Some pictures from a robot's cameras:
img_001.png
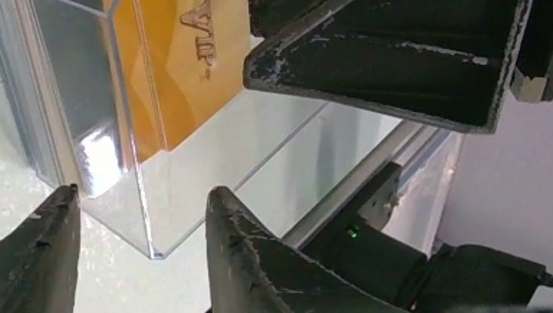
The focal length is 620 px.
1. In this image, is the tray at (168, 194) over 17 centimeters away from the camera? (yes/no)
yes
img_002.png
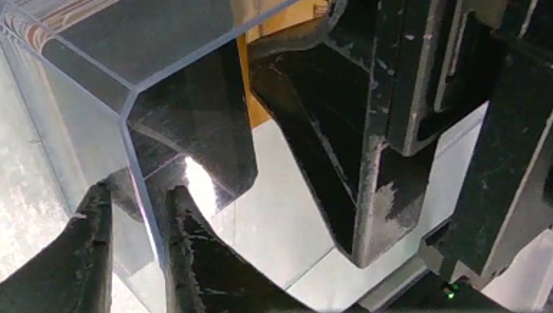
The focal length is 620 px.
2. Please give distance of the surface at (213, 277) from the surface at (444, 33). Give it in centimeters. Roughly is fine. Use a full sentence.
From the surface at (213, 277) to the surface at (444, 33) it is 5 centimeters.
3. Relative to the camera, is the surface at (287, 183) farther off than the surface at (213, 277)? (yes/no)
yes
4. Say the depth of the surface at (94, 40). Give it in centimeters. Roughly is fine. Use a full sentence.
The distance from the camera to the surface at (94, 40) comes out to 14 centimeters.
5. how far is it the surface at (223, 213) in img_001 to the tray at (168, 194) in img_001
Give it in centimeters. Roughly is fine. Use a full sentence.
The estimated distance from the tray at (168, 194) in img_001 to the surface at (223, 213) in img_001 is 18 centimeters.
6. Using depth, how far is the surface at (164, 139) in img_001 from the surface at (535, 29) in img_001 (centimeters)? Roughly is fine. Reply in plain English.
Straight-line distance, the surface at (164, 139) in img_001 to the surface at (535, 29) in img_001: 12 centimeters.
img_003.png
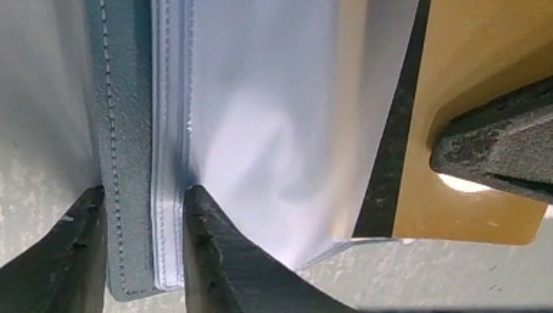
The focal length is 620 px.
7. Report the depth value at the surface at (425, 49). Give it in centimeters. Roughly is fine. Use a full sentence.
Looking through the camera, the surface at (425, 49) is about 15 centimeters away.
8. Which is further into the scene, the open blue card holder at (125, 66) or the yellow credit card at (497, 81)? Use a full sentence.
For the open blue card holder at (125, 66) versus the yellow credit card at (497, 81), the deeper object is the yellow credit card.
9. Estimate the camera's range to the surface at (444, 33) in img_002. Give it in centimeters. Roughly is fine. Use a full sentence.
Looking through the camera, the surface at (444, 33) in img_002 is about 11 centimeters away.
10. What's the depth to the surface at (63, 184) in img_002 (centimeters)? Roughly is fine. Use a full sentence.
The picture puts the surface at (63, 184) in img_002 at a depth of 19 centimeters.
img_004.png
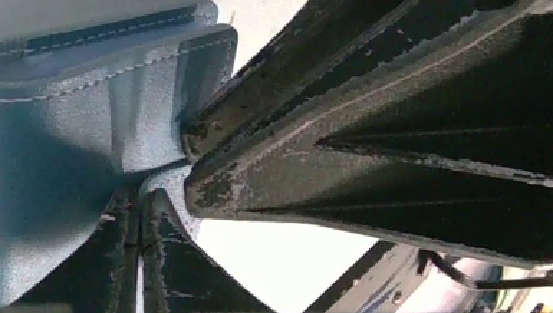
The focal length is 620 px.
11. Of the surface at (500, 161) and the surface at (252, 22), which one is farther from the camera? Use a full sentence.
Of the pair the surface at (252, 22) and the surface at (500, 161), the one farther out is the surface at (252, 22).
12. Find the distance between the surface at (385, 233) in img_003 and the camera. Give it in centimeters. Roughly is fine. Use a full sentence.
The z-distance from the camera to the surface at (385, 233) in img_003 is 18 centimeters.
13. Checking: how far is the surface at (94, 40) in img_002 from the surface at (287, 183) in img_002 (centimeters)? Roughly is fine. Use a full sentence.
The surface at (94, 40) in img_002 and the surface at (287, 183) in img_002 are 16 centimeters apart.
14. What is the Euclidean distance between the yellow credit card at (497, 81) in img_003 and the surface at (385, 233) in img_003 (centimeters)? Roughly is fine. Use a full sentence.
The Euclidean distance from the yellow credit card at (497, 81) in img_003 to the surface at (385, 233) in img_003 measures 5 centimeters.
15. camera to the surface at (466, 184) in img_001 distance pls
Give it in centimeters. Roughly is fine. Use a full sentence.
The surface at (466, 184) in img_001 is at a depth of 81 centimeters.
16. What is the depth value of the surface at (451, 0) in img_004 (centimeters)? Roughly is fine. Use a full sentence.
Seen from the camera, the surface at (451, 0) in img_004 lies at a depth of 11 centimeters.
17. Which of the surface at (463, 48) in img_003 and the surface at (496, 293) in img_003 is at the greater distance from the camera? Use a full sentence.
For the surface at (463, 48) in img_003 versus the surface at (496, 293) in img_003, the deeper object is the surface at (496, 293) in img_003.
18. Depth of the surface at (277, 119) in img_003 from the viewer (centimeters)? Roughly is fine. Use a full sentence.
The surface at (277, 119) in img_003 has a depth from the camera of 15 centimeters.
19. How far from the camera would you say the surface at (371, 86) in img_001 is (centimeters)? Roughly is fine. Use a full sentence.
In camera coordinates, the surface at (371, 86) in img_001 has a depth of 21 centimeters.
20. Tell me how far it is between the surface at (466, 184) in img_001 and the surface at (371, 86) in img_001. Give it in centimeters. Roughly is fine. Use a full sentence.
The surface at (466, 184) in img_001 and the surface at (371, 86) in img_001 sit about 63 centimeters from each other.
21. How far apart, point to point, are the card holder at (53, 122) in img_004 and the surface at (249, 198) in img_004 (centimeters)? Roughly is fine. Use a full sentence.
In the real scene, the card holder at (53, 122) in img_004 and the surface at (249, 198) in img_004 are separated by 5 centimeters, point to point.
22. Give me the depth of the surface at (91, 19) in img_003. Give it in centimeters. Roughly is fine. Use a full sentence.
Looking through the camera, the surface at (91, 19) in img_003 is about 12 centimeters away.
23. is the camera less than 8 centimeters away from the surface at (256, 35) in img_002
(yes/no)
no
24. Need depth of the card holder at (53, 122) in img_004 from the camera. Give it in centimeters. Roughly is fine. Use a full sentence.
From the lens, the card holder at (53, 122) in img_004 is about 12 centimeters away.
